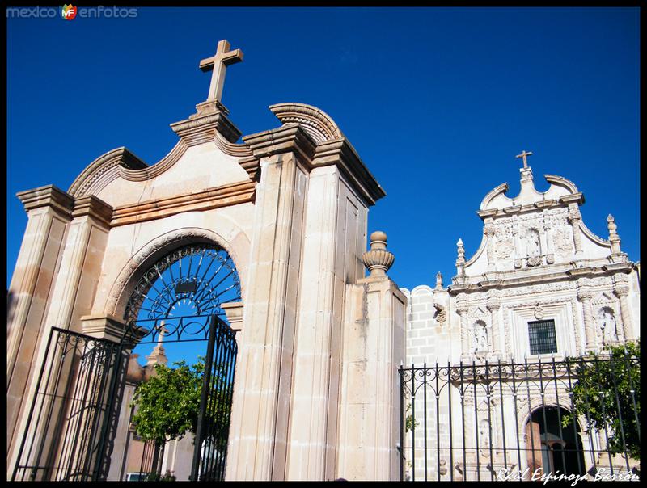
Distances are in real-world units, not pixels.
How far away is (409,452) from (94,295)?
14380mm

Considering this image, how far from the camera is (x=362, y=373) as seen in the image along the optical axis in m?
5.59

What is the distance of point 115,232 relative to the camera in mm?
7801

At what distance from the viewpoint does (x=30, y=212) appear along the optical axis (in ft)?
25.3

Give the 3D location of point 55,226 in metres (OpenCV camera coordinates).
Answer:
(-3.72, -0.24, 7.61)

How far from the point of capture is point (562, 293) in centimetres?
2219

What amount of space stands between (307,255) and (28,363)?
3.91 metres

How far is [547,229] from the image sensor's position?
2366 cm

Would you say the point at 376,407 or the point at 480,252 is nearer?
the point at 376,407

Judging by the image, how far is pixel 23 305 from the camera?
7023mm

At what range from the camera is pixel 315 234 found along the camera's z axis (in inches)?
235

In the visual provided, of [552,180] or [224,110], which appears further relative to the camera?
[552,180]

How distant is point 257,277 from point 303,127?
2.14 meters

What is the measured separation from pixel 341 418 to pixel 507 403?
1826cm

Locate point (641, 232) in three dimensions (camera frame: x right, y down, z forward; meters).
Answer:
(1.50, -0.06, 2.59)

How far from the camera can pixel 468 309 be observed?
77.0 ft

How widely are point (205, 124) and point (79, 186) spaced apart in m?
2.17

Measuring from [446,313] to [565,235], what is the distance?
6013mm

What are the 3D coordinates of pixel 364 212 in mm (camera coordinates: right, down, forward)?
(516, -403, 6922)

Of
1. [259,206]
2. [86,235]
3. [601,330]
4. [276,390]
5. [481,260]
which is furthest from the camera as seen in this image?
[481,260]

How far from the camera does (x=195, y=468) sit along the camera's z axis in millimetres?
4973

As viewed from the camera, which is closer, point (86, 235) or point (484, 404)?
point (86, 235)

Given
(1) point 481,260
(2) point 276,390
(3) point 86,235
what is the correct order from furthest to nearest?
(1) point 481,260
(3) point 86,235
(2) point 276,390
